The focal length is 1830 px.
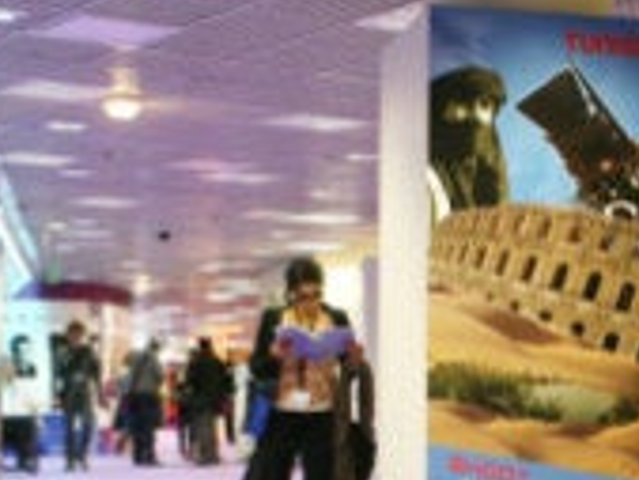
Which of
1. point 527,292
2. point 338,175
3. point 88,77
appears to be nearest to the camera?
point 527,292

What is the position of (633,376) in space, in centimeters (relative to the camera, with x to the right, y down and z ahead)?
(132, 57, 763)

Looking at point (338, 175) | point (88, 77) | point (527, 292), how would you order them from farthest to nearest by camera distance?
point (338, 175) > point (88, 77) > point (527, 292)

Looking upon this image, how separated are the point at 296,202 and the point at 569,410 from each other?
1392 centimetres

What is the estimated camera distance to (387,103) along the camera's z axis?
8.30 meters

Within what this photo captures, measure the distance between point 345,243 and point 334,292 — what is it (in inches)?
93.9

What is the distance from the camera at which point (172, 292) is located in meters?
42.5

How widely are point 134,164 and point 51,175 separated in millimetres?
1594

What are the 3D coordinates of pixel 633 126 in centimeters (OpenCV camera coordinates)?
(133, -49, 770)

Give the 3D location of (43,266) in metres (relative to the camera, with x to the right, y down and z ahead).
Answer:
(-5.07, 0.51, 35.27)

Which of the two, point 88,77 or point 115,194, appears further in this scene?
point 115,194

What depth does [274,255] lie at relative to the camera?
1182 inches

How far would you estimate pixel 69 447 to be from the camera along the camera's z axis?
2111 cm

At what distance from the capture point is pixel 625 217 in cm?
769

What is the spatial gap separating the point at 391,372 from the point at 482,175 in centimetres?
107

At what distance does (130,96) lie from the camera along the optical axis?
13985 millimetres

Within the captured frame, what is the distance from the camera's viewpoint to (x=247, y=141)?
16.4 m

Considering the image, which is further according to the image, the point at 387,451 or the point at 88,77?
the point at 88,77

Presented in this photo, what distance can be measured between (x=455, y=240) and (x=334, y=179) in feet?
36.8

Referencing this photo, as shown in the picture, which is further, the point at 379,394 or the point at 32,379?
the point at 32,379

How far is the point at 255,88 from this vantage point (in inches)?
528

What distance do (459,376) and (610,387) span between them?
2.12 ft

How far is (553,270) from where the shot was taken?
7650mm
